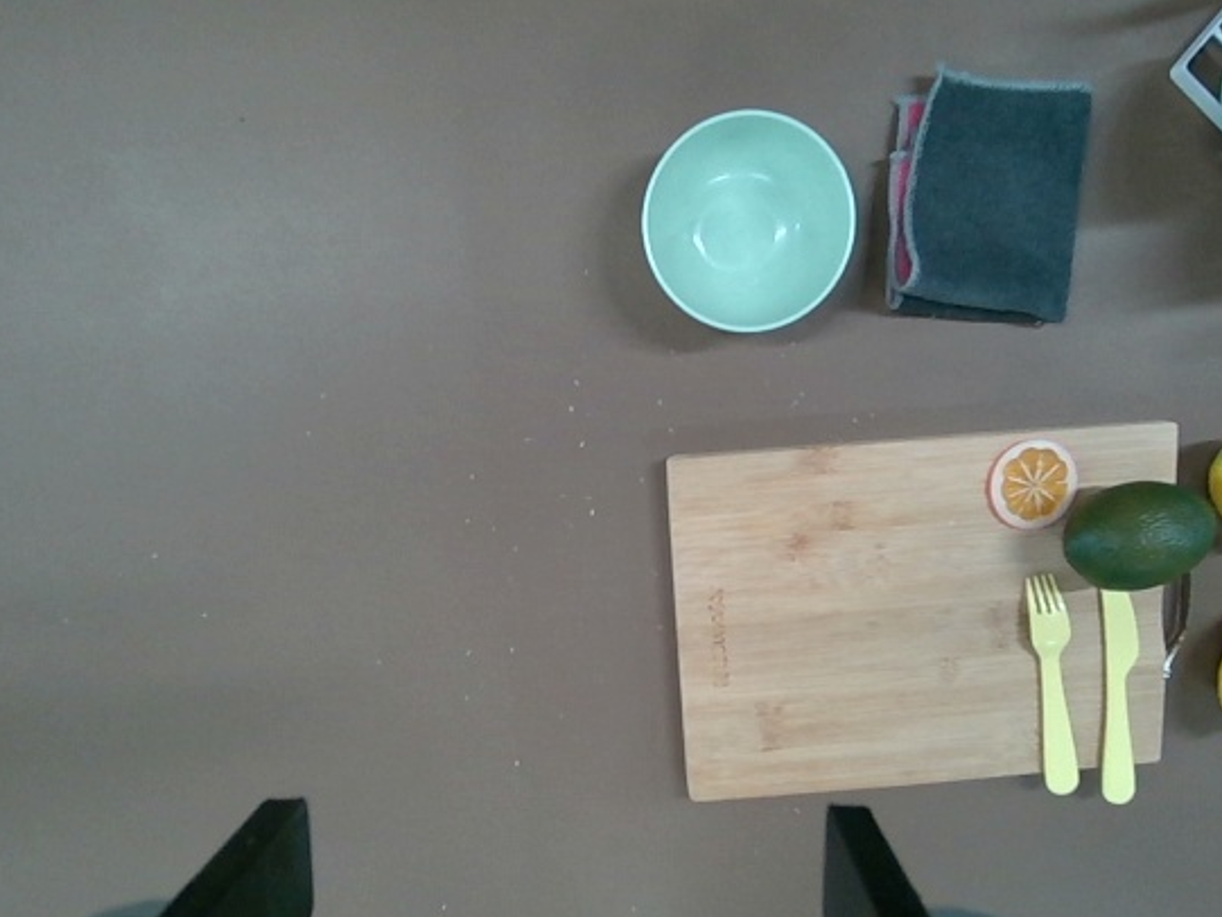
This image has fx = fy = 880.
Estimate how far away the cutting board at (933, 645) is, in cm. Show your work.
Actual size ≈ 23.7 cm
Edges: (918, 438), (944, 780)
Size in pixels = √((944 - 918)² + (780 - 438)²) = 343 px
Depth = focal length × actual size / size in pixels = 880 × 23.7 / 343 = 60.8 cm
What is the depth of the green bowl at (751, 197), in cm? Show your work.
Actual size ≈ 12.0 cm
Edges: (748, 111), (748, 330)
Size in pixels = 330 - 111 = 219 px
Depth = focal length × actual size / size in pixels = 880 × 12.0 / 219 = 48.2 cm
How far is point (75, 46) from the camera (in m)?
0.51
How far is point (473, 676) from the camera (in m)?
0.59
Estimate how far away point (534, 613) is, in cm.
58.2
